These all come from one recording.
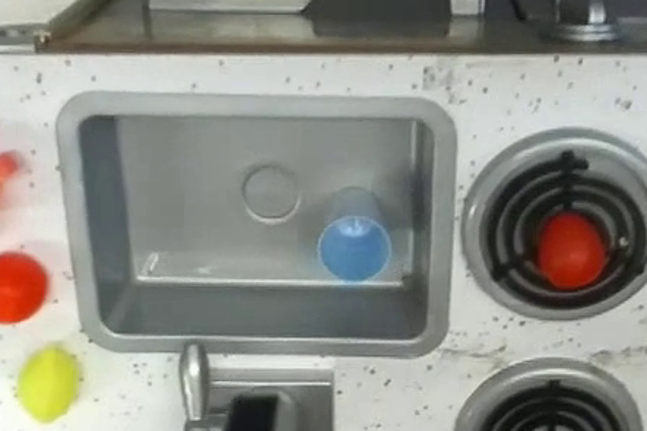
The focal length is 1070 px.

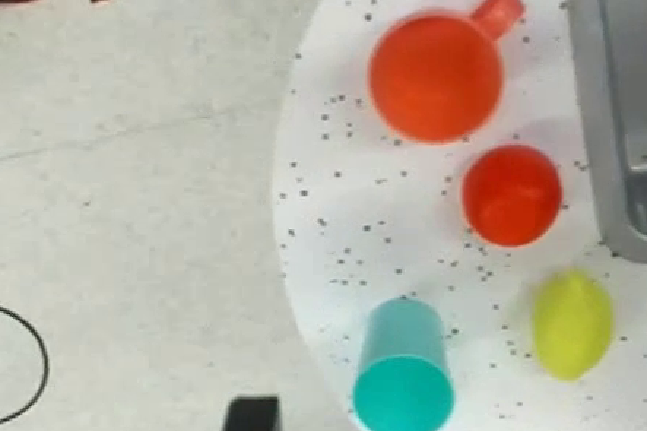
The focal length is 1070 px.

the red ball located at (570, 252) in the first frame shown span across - 0.045 meters.
